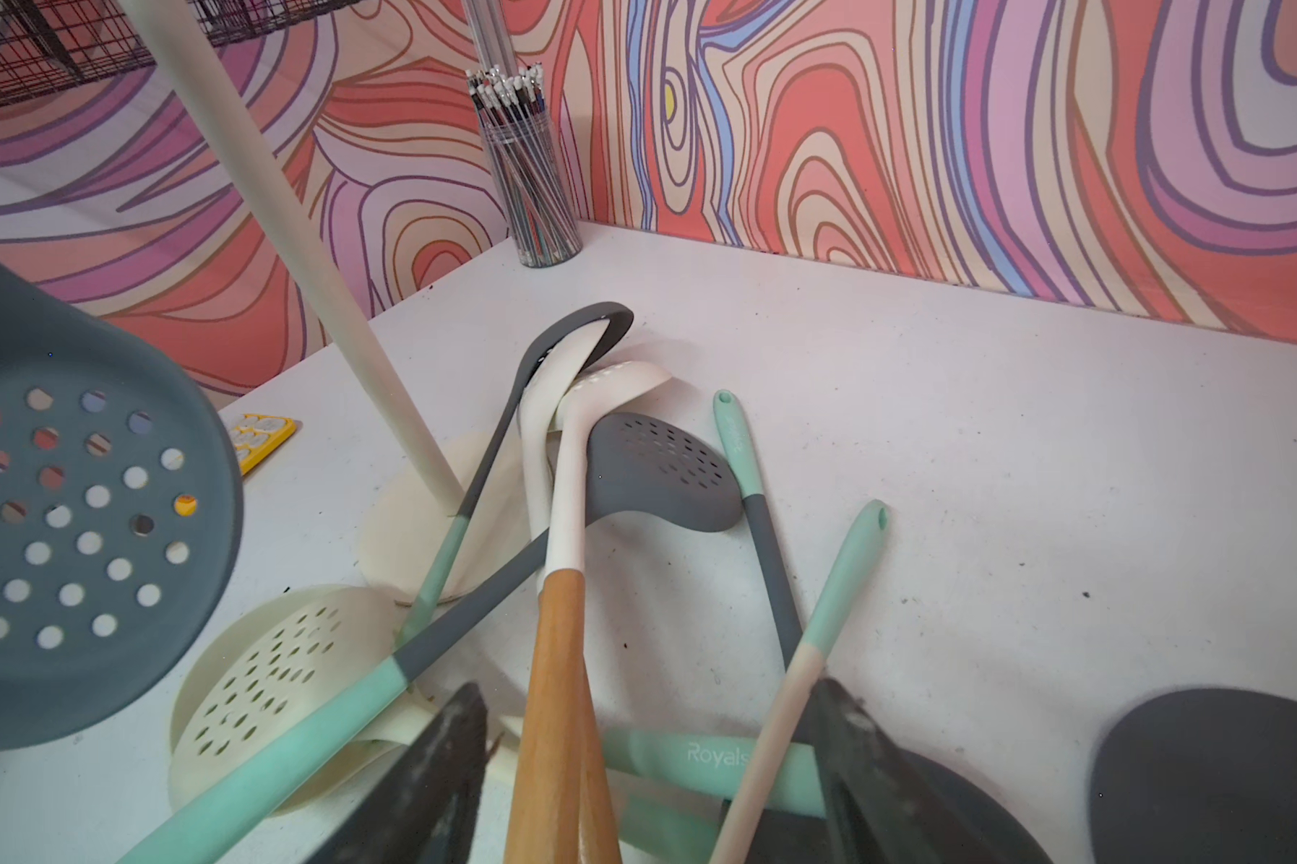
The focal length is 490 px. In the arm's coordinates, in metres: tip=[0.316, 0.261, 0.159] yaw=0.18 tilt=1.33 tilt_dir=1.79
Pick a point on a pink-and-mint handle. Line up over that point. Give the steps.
Pink-and-mint handle: pixel (799, 659)
Spot straight below the gripper: below the image
Error right in the image ≈ 0.052 m
Error up in the image ≈ 0.069 m
Image right, in the arm's axes = (cos(yaw), sin(yaw)) = (cos(0.18), sin(0.18)) = (0.984, 0.179)
Image up, in the arm's axes = (-sin(yaw), cos(yaw)) = (-0.179, 0.984)
Move = error right · image right + error up · image up = 0.052 · (0.984, 0.179) + 0.069 · (-0.179, 0.984) = (0.039, 0.077) m
Goal = tip + move = (0.316, 0.261) + (0.039, 0.077) = (0.355, 0.338) m
Distance to move = √(0.039² + 0.077²) = 0.086 m
Already lined up (within 0.02 m)? 0.086 ≥ 0.02, so no
